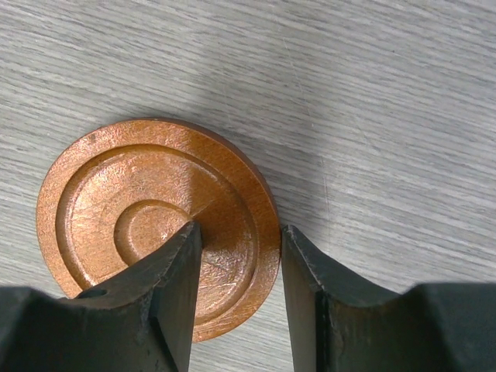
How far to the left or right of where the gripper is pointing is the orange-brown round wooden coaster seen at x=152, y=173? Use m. Just about 0.036 m to the left.
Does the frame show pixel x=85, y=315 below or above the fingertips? Pixel x=85, y=315 appears below the fingertips in the frame.
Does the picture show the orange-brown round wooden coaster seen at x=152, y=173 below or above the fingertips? In the picture, the orange-brown round wooden coaster seen at x=152, y=173 is above the fingertips.
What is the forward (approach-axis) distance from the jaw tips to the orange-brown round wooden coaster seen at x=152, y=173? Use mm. The orange-brown round wooden coaster seen at x=152, y=173 is 11 mm ahead.
